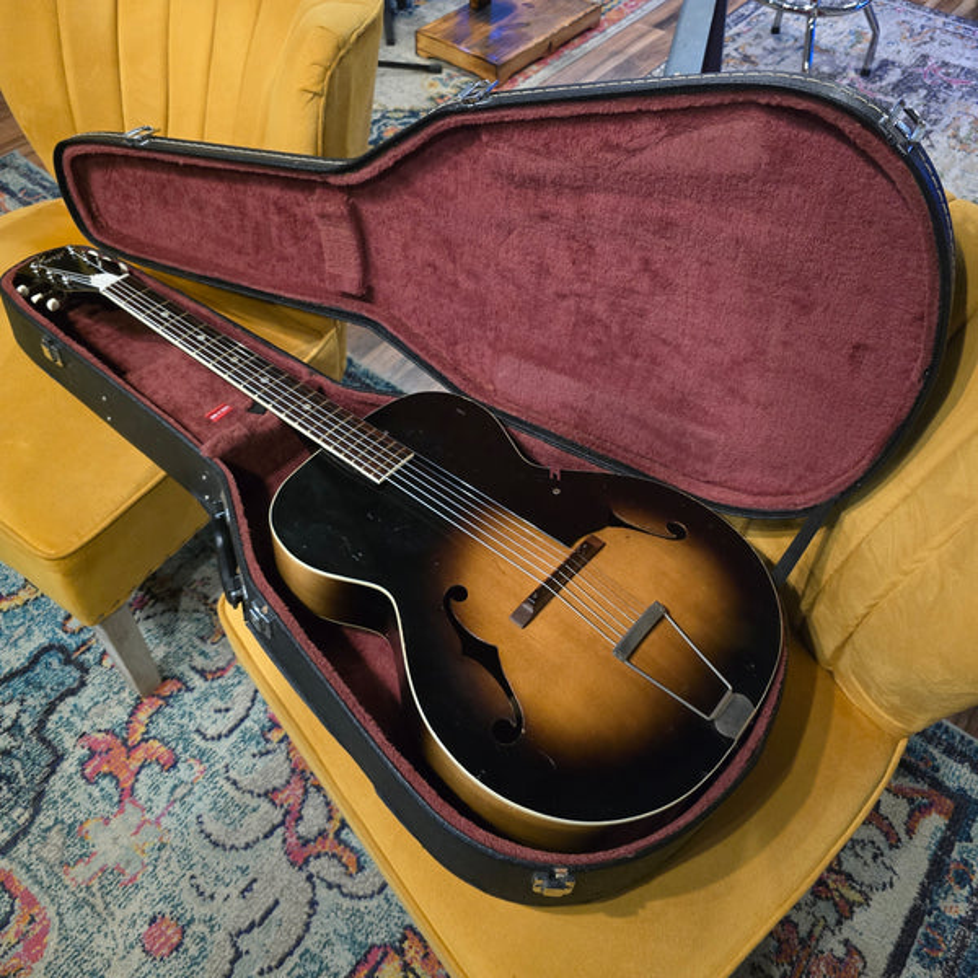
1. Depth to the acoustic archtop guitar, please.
97.2 centimeters
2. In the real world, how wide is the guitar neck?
4.8 centimeters
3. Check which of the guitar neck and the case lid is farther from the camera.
the guitar neck
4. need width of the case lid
36.9 centimeters
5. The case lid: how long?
92.2 centimeters
